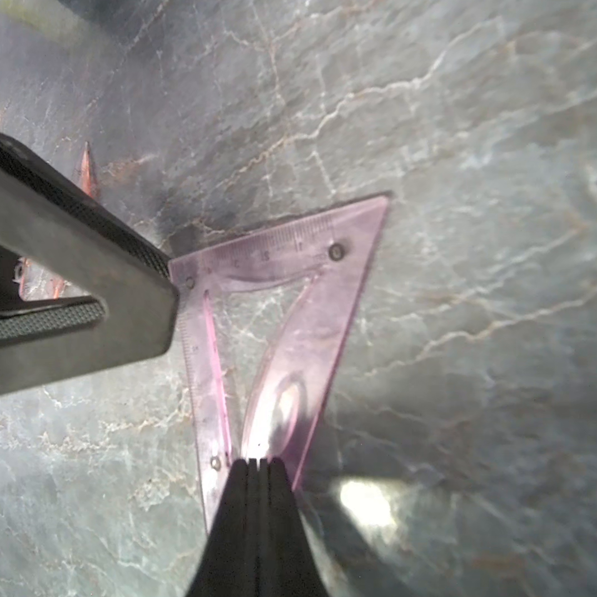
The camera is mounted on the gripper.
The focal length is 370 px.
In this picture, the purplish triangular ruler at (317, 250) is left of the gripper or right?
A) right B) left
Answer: A
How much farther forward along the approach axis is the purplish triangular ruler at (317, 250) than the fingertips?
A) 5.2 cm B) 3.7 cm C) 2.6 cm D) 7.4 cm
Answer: C
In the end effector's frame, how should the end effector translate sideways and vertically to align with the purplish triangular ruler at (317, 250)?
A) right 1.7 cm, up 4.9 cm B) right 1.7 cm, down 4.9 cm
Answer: A
